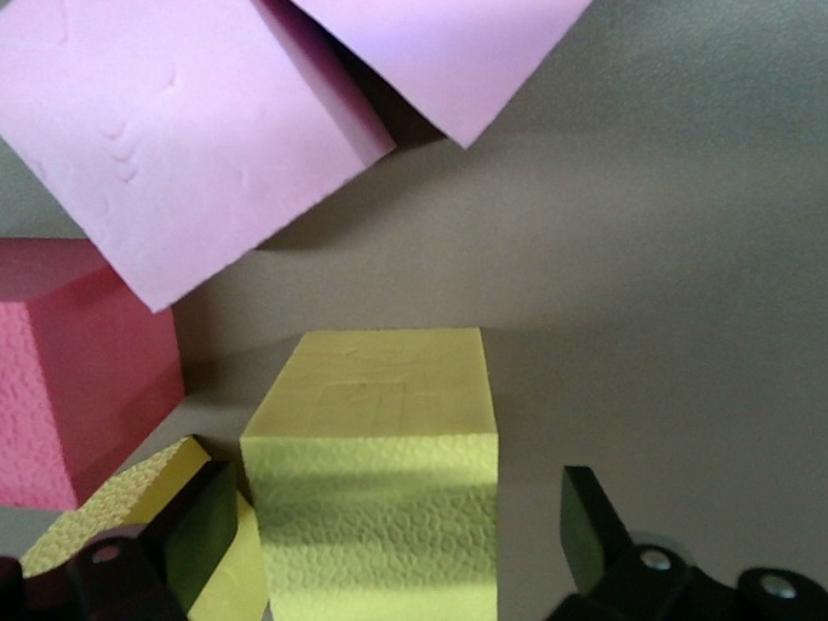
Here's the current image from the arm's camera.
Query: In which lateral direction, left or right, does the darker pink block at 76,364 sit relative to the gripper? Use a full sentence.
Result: The darker pink block at 76,364 lies to the gripper's left.
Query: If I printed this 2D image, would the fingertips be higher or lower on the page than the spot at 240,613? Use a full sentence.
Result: The fingertips are higher in the 2D image.
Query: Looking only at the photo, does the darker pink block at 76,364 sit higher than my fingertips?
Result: Yes.
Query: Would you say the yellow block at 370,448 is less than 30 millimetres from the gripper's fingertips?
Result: No
